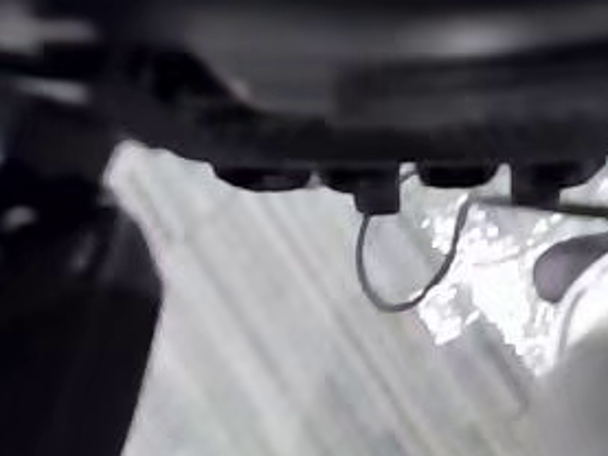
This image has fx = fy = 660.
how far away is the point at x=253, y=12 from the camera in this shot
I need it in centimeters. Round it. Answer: 4 centimeters
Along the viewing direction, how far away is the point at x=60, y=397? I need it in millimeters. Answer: 52 millimeters
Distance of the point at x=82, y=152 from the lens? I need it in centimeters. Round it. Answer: 5 centimeters
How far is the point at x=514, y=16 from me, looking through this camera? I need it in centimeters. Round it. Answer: 4 centimeters
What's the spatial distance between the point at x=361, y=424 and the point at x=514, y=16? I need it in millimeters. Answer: 627 millimeters
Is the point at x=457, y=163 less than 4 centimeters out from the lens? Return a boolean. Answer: false
